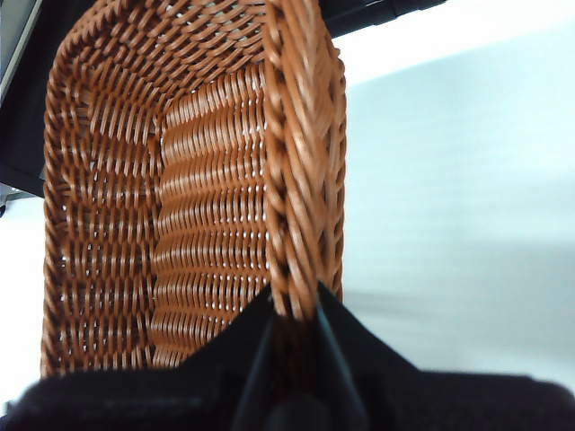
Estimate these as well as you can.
Question: Depth reading at the surface at (374, 189) (centimetres)?
Answer: That's 34.2 cm.

Question: Depth reading at the surface at (429, 184) (centimetres)?
Answer: That's 31.4 cm.

Question: Depth reading at the surface at (456, 206) (centimetres)?
Answer: That's 29.6 cm.

Question: Depth reading at the surface at (492, 337) (centimetres)?
Answer: That's 25.5 cm.

Question: Depth reading at the surface at (441, 197) (centimetres)?
Answer: That's 30.5 cm.

Question: Depth reading at the surface at (334, 309) (centimetres)?
Answer: That's 10.9 cm.

Question: depth of the surface at (128, 386)
I need it in centimetres.
Answer: The surface at (128, 386) sits about 5.6 cm away.

